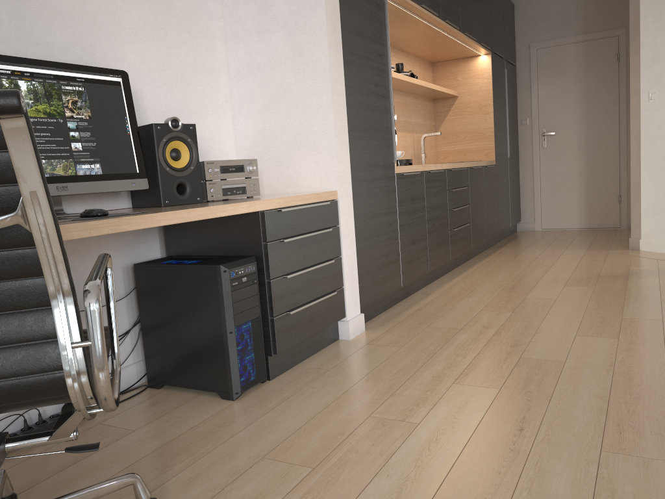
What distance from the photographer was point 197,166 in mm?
2390

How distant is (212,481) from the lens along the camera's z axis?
1.61 m

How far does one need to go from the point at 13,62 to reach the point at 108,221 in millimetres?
713

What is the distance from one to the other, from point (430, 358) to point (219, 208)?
1.14 m

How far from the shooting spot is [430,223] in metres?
4.02

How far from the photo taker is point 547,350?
251 centimetres

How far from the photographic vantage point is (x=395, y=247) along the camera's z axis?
3449 mm

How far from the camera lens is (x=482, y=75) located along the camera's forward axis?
565 centimetres

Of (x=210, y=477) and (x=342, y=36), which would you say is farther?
(x=342, y=36)

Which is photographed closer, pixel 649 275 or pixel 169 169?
pixel 169 169

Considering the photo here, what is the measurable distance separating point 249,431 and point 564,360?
1.32 m

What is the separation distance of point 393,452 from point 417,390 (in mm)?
485

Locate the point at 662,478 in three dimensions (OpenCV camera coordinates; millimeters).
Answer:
(841, 583, 1466)

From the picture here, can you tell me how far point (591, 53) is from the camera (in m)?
6.26

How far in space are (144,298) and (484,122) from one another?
4.31 metres

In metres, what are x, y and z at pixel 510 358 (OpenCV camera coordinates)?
(0.76, 0.46, 2.45)

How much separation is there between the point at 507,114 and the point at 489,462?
5.21 m

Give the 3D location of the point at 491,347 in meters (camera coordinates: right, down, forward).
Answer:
(0.72, 0.44, 2.60)

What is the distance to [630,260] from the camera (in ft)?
14.6

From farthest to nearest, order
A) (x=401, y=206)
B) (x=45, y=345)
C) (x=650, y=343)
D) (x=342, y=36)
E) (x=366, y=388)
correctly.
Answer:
(x=401, y=206)
(x=342, y=36)
(x=650, y=343)
(x=366, y=388)
(x=45, y=345)

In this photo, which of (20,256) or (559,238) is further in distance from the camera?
(559,238)

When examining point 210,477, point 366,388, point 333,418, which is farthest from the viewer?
point 366,388

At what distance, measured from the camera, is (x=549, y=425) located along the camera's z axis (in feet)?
5.92
